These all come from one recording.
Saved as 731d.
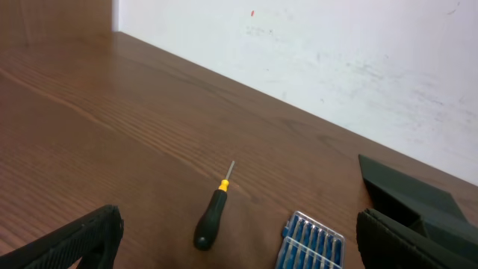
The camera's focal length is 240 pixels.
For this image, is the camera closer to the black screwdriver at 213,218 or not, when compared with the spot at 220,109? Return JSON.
{"value": true}
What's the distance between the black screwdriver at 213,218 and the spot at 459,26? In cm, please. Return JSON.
{"value_cm": 53.7}
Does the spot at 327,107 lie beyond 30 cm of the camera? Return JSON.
{"value": true}
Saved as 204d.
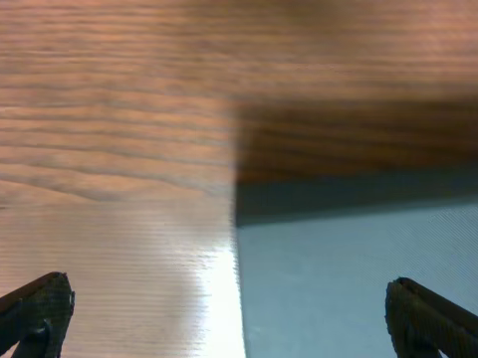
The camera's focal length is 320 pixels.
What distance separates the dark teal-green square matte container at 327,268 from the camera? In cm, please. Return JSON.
{"value_cm": 15.7}
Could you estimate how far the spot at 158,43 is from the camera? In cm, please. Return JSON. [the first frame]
{"value_cm": 65.1}
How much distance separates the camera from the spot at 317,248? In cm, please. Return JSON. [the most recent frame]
{"value_cm": 15.5}
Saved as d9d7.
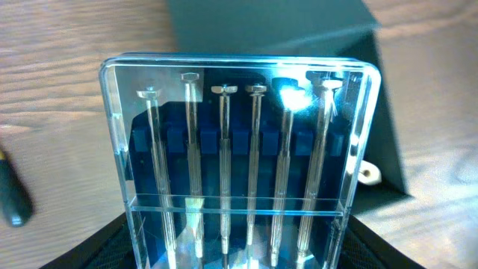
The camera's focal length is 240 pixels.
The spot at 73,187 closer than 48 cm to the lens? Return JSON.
{"value": true}
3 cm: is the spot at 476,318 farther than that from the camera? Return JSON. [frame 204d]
{"value": true}
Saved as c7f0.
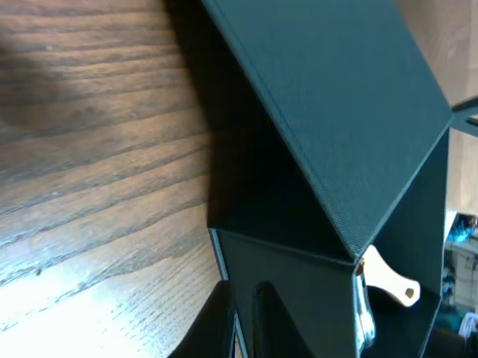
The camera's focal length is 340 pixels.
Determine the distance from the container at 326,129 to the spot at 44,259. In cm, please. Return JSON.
{"value_cm": 11.9}
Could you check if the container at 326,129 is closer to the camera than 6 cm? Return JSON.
{"value": false}
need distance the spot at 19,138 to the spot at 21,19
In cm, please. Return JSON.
{"value_cm": 3.7}
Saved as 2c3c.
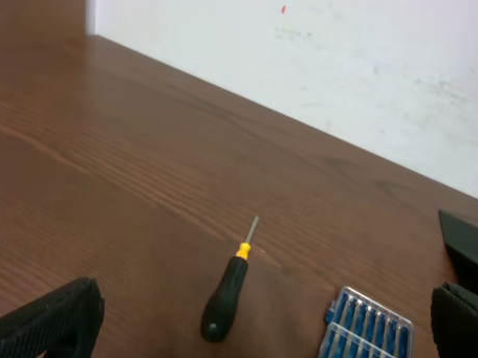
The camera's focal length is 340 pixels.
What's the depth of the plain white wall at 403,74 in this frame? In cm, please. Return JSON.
{"value_cm": 52.0}
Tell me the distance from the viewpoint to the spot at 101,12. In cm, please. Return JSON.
{"value_cm": 69.2}
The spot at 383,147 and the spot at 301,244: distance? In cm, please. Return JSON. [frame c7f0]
{"value_cm": 6.7}
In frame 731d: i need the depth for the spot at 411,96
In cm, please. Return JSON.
{"value_cm": 50.9}
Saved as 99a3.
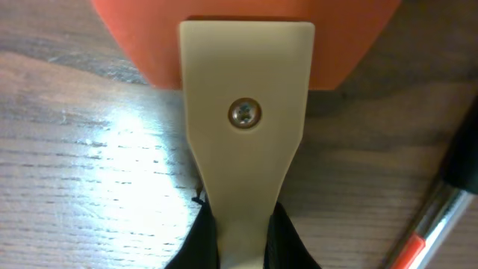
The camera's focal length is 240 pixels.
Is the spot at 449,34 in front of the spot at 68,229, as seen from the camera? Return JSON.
{"value": true}
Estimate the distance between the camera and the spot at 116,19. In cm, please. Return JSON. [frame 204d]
{"value_cm": 21.1}
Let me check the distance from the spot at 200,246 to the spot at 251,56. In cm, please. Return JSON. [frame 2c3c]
{"value_cm": 40.2}
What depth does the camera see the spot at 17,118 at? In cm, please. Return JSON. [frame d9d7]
{"value_cm": 27.4}
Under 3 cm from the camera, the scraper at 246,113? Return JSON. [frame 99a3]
{"value": false}
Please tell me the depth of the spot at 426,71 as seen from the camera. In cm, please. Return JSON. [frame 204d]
{"value_cm": 21.6}
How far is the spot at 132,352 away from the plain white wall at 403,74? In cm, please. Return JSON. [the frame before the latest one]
{"value_cm": 52.1}
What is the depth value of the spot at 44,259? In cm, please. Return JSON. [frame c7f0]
{"value_cm": 12.0}
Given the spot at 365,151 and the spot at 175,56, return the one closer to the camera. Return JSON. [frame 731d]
{"value": "spot at 365,151"}
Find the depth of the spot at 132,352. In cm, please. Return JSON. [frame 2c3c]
{"value_cm": 24.0}
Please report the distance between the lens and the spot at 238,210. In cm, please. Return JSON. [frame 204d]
{"value_cm": 16.6}
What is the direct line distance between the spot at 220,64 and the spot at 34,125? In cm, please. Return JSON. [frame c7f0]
{"value_cm": 9.5}
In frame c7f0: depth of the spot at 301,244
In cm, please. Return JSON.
{"value_cm": 14.2}
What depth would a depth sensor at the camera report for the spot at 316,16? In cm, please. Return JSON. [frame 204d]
{"value_cm": 21.0}
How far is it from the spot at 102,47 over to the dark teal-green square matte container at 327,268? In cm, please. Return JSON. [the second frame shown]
{"value_cm": 19.8}
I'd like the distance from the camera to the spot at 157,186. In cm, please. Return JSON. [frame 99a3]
{"value_cm": 9.3}
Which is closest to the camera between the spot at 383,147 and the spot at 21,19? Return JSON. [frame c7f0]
{"value": "spot at 21,19"}
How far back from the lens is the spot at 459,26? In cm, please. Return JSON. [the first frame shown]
{"value_cm": 43.2}
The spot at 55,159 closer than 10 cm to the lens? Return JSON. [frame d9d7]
{"value": false}
